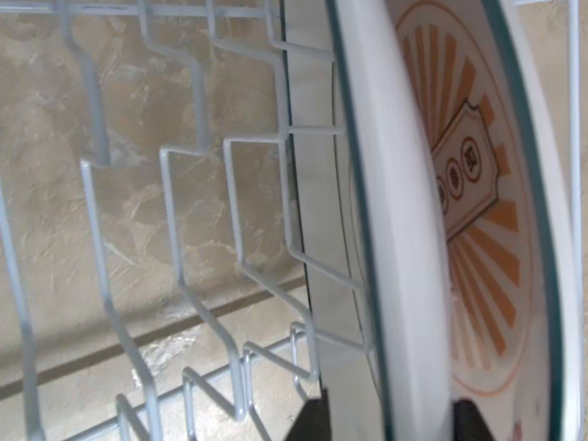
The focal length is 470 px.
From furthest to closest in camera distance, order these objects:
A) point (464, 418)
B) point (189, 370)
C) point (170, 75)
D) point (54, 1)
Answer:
point (189, 370)
point (170, 75)
point (54, 1)
point (464, 418)

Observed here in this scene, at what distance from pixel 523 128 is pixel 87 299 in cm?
19.1

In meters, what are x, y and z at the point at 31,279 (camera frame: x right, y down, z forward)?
(-0.096, 0.019, 0.209)

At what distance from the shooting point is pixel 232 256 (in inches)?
9.59

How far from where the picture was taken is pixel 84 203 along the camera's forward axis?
0.693 ft

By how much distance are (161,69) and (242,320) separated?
118mm

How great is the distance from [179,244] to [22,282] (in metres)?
0.056

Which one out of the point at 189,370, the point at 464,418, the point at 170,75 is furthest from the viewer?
the point at 189,370

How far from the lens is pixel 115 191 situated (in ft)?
0.707

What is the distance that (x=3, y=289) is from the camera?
20.6 cm

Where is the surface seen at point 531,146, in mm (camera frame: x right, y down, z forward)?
(42, -12, 75)

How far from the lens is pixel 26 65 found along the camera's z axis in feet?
0.634

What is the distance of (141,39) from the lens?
207mm

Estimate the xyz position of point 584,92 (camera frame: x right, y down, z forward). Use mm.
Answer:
(261, -108, 372)

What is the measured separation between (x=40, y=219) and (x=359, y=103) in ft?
0.567

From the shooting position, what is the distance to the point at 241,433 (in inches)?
10.40

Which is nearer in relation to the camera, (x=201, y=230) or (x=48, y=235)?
(x=48, y=235)

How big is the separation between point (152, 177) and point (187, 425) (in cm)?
11.1

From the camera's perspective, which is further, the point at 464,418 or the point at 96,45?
the point at 96,45

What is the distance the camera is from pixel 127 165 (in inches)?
8.47

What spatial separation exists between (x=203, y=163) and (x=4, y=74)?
7.7cm

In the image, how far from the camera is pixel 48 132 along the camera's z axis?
7.90 inches
